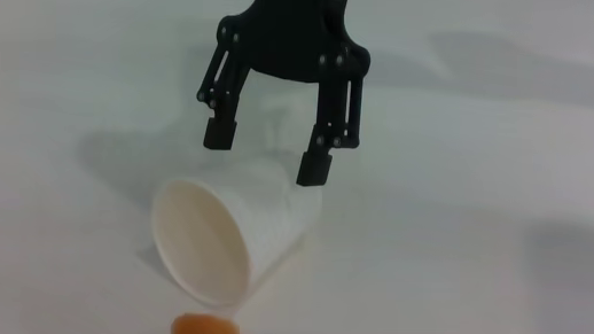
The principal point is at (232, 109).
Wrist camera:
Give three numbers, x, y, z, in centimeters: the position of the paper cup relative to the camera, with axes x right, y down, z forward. (-1.2, 7.6, 39.1)
